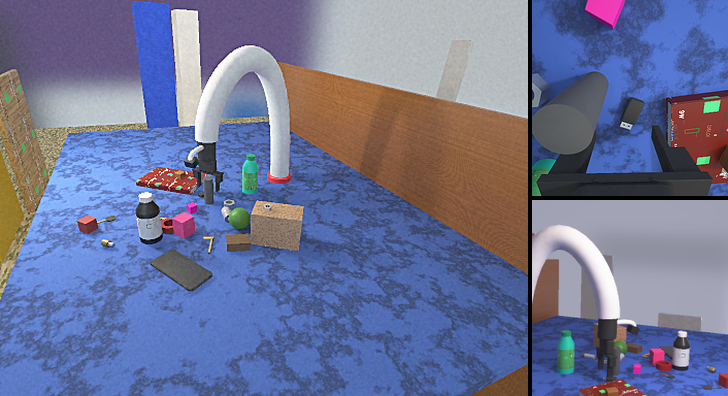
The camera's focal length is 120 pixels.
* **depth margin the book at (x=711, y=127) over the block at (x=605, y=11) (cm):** 5.5
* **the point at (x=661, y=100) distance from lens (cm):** 15.0
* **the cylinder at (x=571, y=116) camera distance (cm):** 5.4
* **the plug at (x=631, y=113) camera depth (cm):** 14.3
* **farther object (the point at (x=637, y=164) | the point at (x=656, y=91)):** point at (x=637, y=164)
